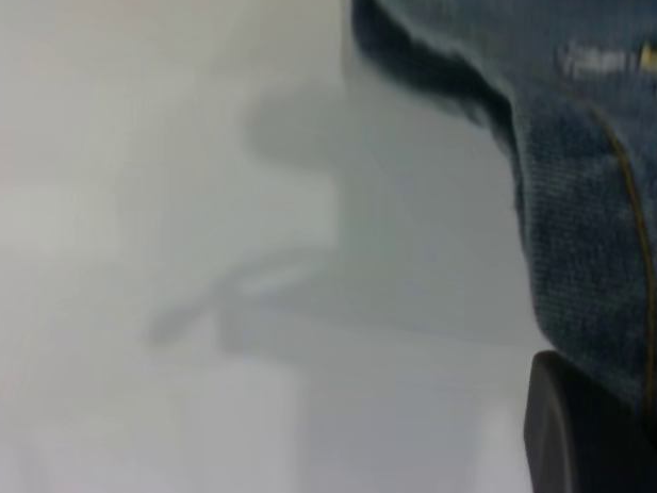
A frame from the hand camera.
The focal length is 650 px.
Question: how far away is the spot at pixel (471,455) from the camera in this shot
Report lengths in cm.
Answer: 26.3

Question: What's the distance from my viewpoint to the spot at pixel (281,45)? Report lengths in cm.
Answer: 24.7

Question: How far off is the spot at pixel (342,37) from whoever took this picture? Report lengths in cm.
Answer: 24.7

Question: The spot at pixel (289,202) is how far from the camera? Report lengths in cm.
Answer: 25.4

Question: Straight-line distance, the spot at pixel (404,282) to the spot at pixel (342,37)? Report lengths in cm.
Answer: 9.7

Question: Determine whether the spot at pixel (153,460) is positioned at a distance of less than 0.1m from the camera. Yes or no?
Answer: no

